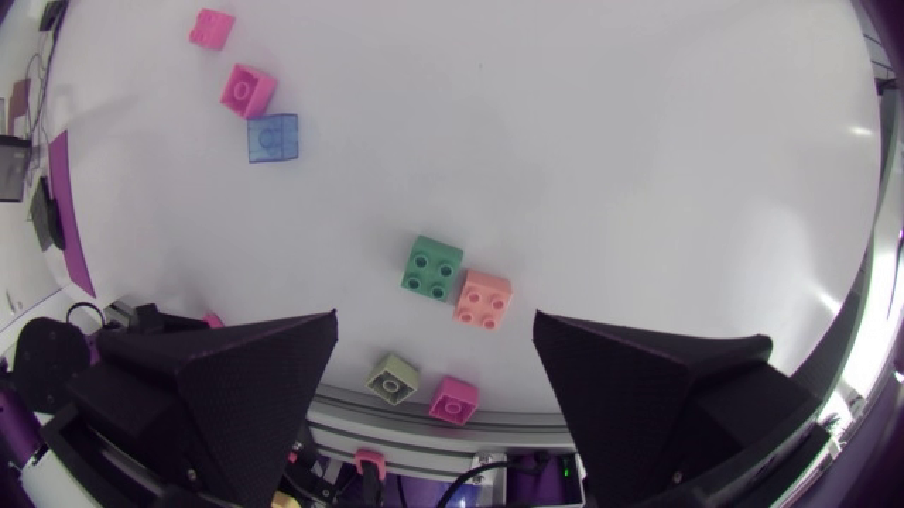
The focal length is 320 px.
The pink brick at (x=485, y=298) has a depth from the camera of 8 inches.
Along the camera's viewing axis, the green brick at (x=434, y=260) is 8 inches out.
